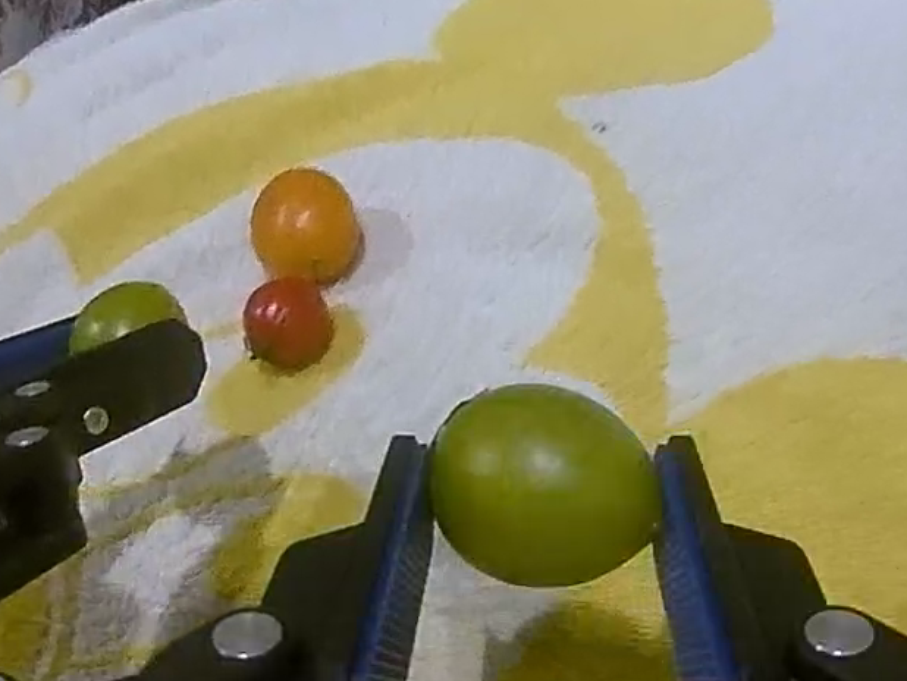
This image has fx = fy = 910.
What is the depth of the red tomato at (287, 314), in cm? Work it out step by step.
Physical span ~ 2.8 cm
Edge pixels: (287, 278), (287, 370)
Span in pixels = 370 - 278 = 92 px
Depth = focal length * physical span / span in pixels = 910 * 2.8 / 92 = 27.7 cm
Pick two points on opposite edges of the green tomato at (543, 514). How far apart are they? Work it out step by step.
Physical span ~ 2.7 cm
Edge pixels: (543, 386), (543, 586)
Span in pixels = 586 - 386 = 200 px
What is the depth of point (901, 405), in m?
0.207
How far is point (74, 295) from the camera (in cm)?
31.2
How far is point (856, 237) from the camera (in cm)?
25.3
